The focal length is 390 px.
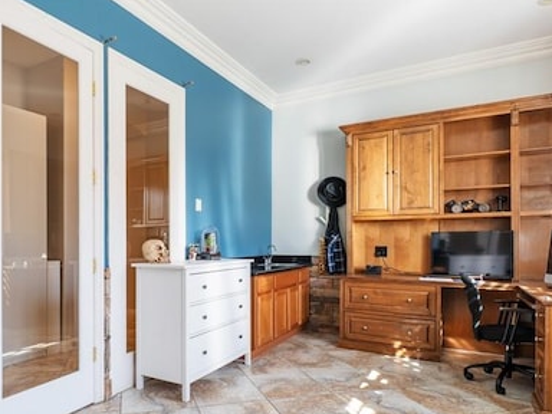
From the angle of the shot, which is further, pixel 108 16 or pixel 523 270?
pixel 523 270

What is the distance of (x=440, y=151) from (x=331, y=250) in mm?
1551

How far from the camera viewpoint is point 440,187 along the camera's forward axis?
4.19 m

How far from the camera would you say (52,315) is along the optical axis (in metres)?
2.27

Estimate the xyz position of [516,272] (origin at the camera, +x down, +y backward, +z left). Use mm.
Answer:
(645, -3993, -2242)

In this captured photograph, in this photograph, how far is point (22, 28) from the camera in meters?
2.12

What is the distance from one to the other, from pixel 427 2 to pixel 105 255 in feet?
10.6

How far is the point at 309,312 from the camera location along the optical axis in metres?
4.74

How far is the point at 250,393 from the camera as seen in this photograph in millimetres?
2739

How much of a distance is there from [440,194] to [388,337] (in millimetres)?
1521

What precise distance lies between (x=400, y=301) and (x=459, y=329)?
751 mm

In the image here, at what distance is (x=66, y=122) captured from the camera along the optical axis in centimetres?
240

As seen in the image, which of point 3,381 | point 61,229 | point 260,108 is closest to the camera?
point 3,381

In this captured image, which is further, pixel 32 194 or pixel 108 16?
pixel 108 16

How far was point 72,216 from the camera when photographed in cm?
237

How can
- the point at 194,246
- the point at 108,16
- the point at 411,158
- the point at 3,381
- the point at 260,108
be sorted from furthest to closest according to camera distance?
the point at 260,108, the point at 411,158, the point at 194,246, the point at 108,16, the point at 3,381

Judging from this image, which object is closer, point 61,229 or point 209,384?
point 61,229

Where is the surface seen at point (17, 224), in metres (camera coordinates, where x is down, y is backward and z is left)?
(0.10, -2.08, 1.53)

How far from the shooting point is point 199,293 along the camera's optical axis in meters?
2.74

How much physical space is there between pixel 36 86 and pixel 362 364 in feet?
11.0

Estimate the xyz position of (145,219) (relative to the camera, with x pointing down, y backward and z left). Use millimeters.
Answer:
(103, -3003, 1064)

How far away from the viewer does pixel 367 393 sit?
2.84 metres

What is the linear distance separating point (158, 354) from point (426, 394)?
1.97m
